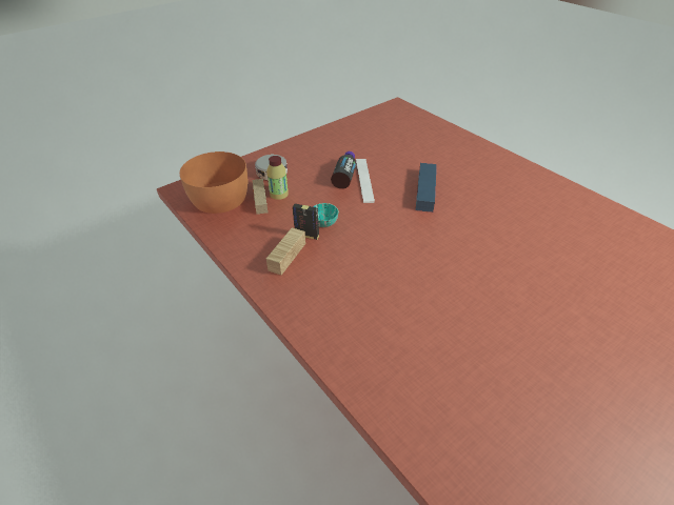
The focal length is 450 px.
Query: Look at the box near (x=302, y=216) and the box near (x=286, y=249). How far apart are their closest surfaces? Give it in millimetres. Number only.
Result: 16
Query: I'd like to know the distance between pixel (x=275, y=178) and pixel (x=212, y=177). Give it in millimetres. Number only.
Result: 201
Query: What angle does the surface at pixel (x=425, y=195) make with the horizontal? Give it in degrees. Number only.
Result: 1
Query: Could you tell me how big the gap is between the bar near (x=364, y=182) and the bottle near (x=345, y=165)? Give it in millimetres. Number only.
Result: 11
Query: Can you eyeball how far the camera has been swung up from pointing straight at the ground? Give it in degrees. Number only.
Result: 47
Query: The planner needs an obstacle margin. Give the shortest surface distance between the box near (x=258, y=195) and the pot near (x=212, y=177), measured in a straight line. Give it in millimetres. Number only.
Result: 13
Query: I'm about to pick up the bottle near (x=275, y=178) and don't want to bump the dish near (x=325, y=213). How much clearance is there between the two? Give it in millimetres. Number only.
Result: 106
